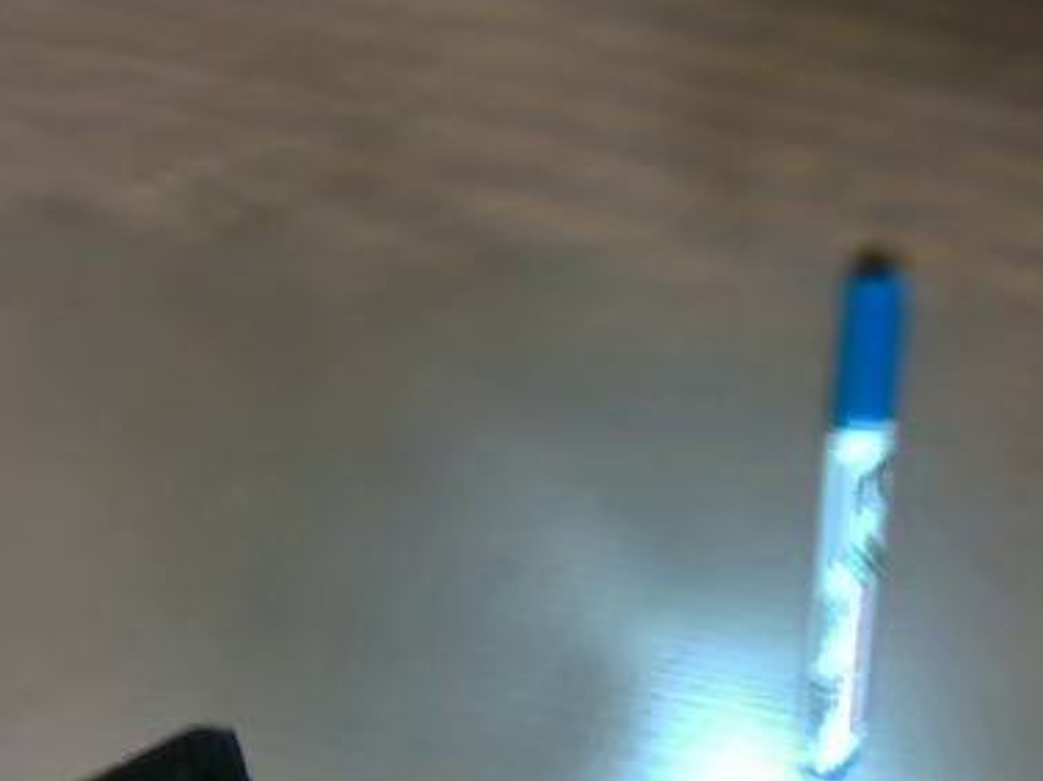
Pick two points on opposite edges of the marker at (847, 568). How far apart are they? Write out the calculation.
Actual size ≈ 15.2 cm
Opposite edges: (827, 777), (879, 253)
Size in pixels = √((879 − 827)² + (777 − 253)²) = 527 px
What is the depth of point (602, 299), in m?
0.249
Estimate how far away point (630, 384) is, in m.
0.252
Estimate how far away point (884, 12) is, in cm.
22.6
